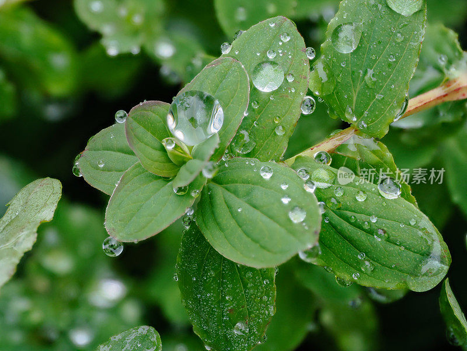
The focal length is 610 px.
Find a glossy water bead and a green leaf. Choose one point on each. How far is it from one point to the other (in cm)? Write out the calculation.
Glossy water bead: at (195, 117), depth ≈ 5.7 cm
Green leaf: at (375, 235), depth ≈ 5.9 cm
Offset across the image ≈ 2.1 cm
Depth offset = 5.9 − 5.7 = 0.2 cm
Straight-line distance = √(offset across the image² + depth offset²) = √(2.1² + 0.2²) = 2.1 cm
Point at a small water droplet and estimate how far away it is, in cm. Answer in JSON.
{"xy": [267, 76], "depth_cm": 6.2}
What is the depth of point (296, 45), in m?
0.062
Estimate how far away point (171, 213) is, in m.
0.056
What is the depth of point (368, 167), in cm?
6.6
